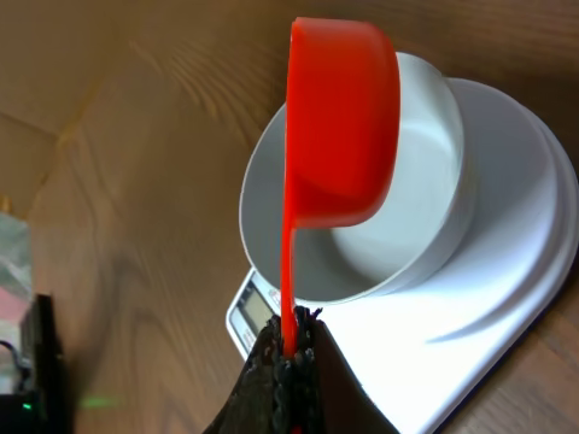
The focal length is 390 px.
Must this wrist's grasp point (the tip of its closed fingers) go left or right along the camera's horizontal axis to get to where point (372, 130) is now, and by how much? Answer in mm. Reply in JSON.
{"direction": "right", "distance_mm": 24}

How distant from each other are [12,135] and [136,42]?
1.090 feet

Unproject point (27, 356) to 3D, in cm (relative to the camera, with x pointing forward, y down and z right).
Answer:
(52.1, 18.9, -35.6)

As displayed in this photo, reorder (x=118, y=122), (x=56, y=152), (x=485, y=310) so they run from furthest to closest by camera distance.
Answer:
(x=56, y=152) → (x=118, y=122) → (x=485, y=310)

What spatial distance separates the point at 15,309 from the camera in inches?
39.14

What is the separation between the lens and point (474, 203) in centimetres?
16.8

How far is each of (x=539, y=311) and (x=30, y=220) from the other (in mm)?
957

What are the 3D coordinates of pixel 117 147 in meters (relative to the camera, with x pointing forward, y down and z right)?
(0.621, -0.111, -0.276)

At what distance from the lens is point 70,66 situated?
78.4 cm

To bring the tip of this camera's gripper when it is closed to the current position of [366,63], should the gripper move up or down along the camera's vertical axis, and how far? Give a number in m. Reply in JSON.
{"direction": "up", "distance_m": 0.077}

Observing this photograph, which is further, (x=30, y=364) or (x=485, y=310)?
(x=30, y=364)

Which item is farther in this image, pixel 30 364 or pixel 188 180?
pixel 30 364

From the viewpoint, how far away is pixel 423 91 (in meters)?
0.169

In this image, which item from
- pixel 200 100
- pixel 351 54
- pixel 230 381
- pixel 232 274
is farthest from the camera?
pixel 200 100

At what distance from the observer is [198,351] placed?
0.331 m

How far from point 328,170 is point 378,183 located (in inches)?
0.59

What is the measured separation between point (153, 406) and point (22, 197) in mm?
742

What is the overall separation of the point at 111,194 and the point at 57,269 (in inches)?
6.96

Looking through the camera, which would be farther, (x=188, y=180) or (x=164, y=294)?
(x=188, y=180)

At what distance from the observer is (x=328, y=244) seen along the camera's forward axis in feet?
0.716

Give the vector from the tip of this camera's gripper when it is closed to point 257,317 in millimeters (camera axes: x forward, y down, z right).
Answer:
(177, 36, -21)

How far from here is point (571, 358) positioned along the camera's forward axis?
0.168 m

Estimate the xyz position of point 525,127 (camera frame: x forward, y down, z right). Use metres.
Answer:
(0.172, -0.039, 0.103)

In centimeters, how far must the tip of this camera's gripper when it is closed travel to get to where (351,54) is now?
8.4

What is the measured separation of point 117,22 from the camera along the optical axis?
0.785 meters

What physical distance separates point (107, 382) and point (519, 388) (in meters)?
0.394

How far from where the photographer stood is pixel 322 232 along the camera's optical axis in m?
0.222
